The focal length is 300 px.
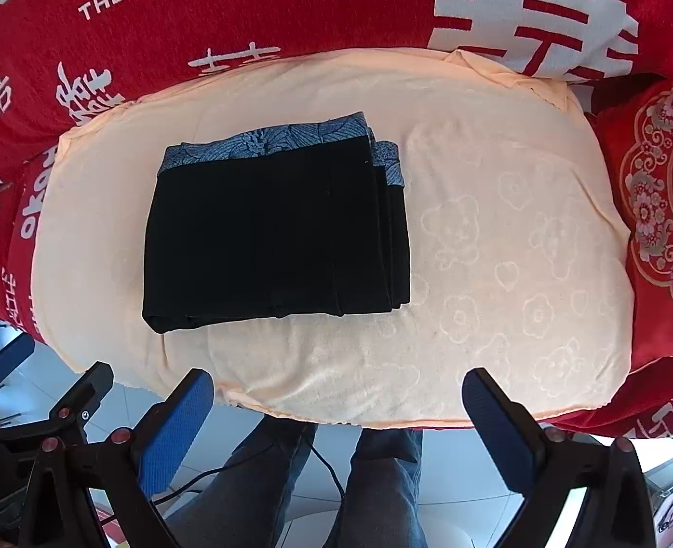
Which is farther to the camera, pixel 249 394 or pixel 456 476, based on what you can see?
pixel 456 476

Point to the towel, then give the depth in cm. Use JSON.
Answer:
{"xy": [513, 272], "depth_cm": 29.9}

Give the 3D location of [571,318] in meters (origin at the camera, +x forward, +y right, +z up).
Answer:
(0.283, 0.293, -0.052)

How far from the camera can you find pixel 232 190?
11.22 inches

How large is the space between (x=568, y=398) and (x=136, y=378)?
2.138ft

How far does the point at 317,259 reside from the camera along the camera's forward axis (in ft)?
0.850

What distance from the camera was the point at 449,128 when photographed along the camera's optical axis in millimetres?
330

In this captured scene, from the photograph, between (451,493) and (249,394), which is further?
(451,493)

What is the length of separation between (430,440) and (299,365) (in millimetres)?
725

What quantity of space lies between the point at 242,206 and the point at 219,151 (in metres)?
0.077

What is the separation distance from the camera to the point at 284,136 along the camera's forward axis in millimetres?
285

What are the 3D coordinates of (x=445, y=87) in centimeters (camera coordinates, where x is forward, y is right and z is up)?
(33.9, 15.3, 26.5)

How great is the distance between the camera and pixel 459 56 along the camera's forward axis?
12.93 inches

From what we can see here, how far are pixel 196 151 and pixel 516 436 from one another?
363 millimetres

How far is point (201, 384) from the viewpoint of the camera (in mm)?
103

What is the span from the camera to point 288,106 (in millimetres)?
379

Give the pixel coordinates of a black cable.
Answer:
[328,466]

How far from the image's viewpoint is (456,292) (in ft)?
1.007

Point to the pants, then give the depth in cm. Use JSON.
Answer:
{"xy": [272, 238], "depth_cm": 27.2}
